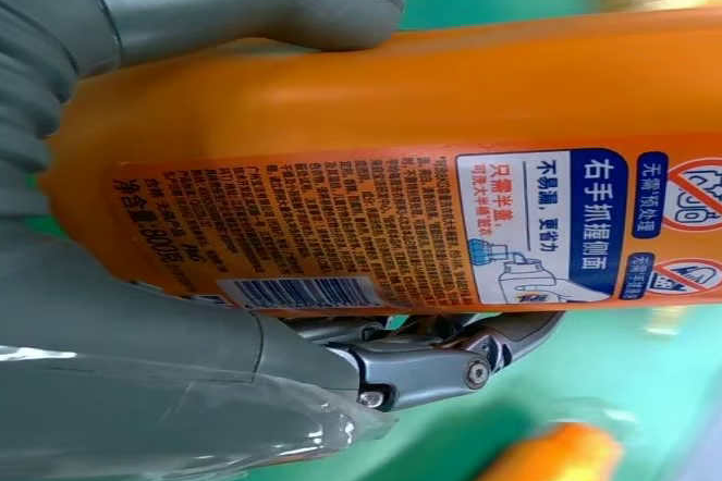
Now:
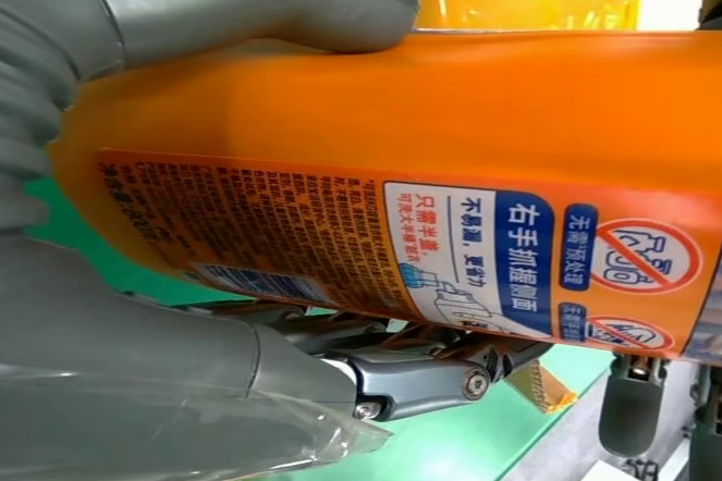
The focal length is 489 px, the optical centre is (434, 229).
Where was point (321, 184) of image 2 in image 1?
moved
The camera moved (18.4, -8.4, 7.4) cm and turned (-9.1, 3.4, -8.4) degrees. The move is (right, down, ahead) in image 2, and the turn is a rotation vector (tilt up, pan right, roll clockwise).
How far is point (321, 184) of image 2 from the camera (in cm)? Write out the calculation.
Same point in image 1: it moved, so can't triangulate
Estimated depth ≈ 10.0 cm
